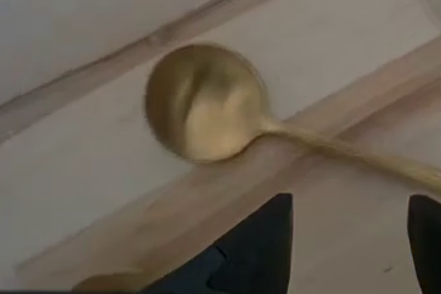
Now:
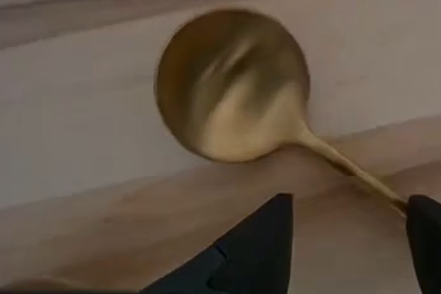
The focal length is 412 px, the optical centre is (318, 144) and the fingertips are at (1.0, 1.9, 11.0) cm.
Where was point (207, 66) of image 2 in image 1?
[175, 95]
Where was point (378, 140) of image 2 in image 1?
[331, 104]
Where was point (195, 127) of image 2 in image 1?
[182, 142]
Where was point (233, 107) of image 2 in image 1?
[205, 119]
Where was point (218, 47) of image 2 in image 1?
[178, 78]
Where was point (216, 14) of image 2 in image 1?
[173, 53]
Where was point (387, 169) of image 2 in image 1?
[343, 125]
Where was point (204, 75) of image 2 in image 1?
[176, 102]
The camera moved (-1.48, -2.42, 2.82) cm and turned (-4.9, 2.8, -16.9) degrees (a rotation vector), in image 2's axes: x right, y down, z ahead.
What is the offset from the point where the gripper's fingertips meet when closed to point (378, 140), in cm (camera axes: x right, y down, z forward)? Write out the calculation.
In image 1: (331, 104)
Lens distortion: small
Without the rotation = (331, 104) rotated by (4.9, -2.8, 16.9) degrees = (328, 71)
Parallax in y = 71 - 140 = -69 px
Pixels from centre = 71 - 144 = -73 px
Depth = (focal length * move down - pixels from centre * move ahead) / parallax = (412 * (-2.42) - (-73) * 2.82) / (-69) = (-997.04 - (-205.86)) / (-69) = -791.18 / (-69) = 11.5 cm
Right of the camera = (x - centre x) * depth / focal length = (378 - 318) * 11.5 / 412 = 1.7 cm
Down from the camera = (y - centre y) * depth / focal length = (140 - 144) * 11.5 / 412 = -0.1 cm
From the fingertips = (right, down, depth) - fingertips = (1.7, -0.1, 11.5) - (1.0, 1.9, 11.0) = (0.7, -2.0, 0.5) cm
Between the fingers? maybe
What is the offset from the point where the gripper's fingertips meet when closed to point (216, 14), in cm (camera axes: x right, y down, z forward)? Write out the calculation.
In image 1: (173, 53)
Lens distortion: small
Without the rotation = (173, 53) rotated by (4.9, -2.8, 16.9) degrees = (186, -30)
Parallax in y = -30 - 14 = -44 px
Pixels from centre = -30 - 144 = -174 px
Depth = (focal length * move down - pixels from centre * move ahead) / parallax = (412 * (-2.42) - (-174) * 2.82) / (-44) = (-997.04 - (-490.68)) / (-44) = -506.36 / (-44) = 11.5 cm
Right of the camera = (x - centre x) * depth / focal length = (216 - 318) * 11.5 / 412 = -2.8 cm
Down from the camera = (y - centre y) * depth / focal length = (14 - 144) * 11.5 / 412 = -3.6 cm
From the fingertips = (right, down, depth) - fingertips = (-2.8, -3.6, 11.5) - (1.0, 1.9, 11.0) = (-3.8, -5.5, 0.5) cm
Between the fingers? no
